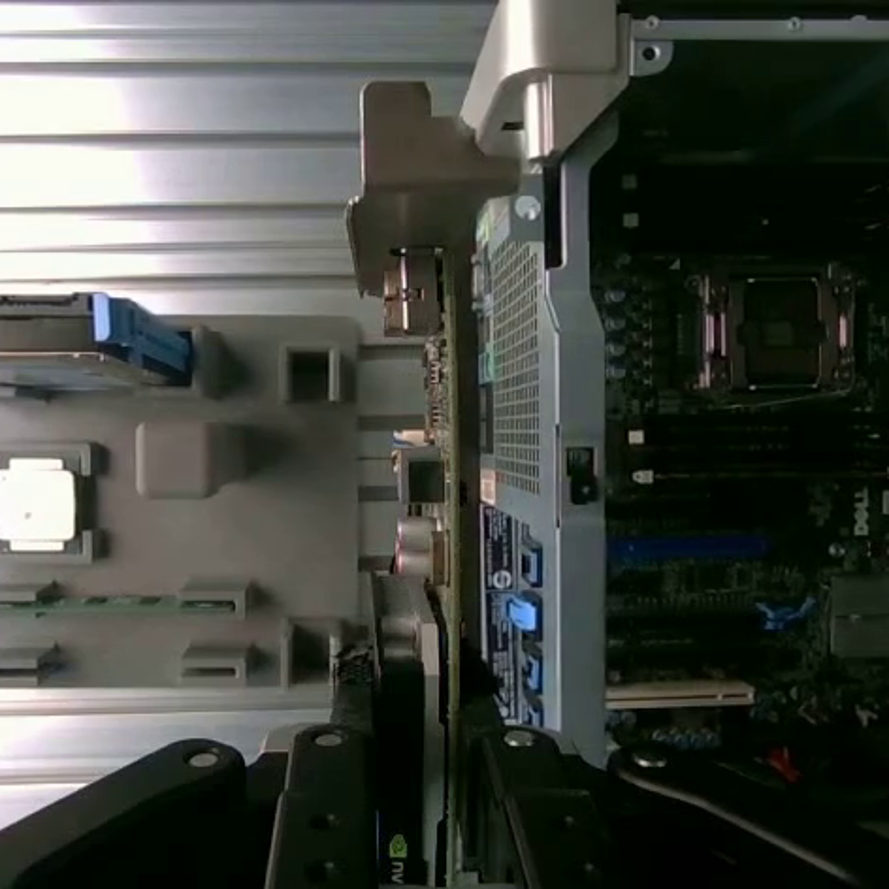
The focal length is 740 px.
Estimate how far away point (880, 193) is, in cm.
39.8
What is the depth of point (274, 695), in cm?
42.4
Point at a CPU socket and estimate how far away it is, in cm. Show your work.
Pixel: (775, 321)
Edge pixels: (701, 328), (852, 328)
Size in the image = 852 - 701 = 151 px
Actual size ~ 8.6 cm
Depth = focal length * actual size / size in the image = 740 * 8.6 / 151 = 42.1 cm
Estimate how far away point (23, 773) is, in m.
0.423
